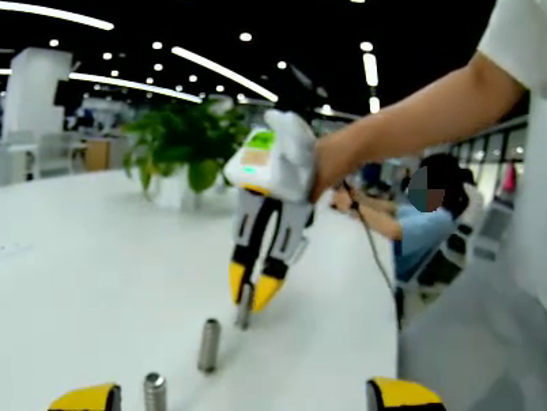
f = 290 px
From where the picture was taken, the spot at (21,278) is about 10.8 inches away.
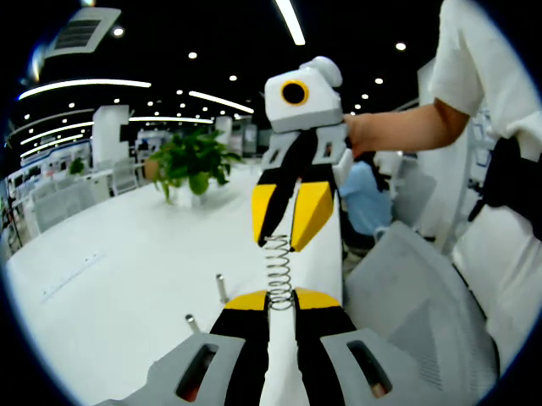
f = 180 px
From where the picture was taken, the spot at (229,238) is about 18.3 inches away.
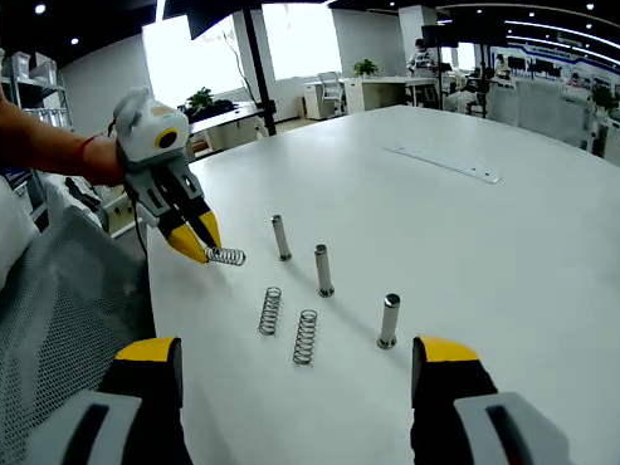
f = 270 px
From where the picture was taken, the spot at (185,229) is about 10.1 inches away.
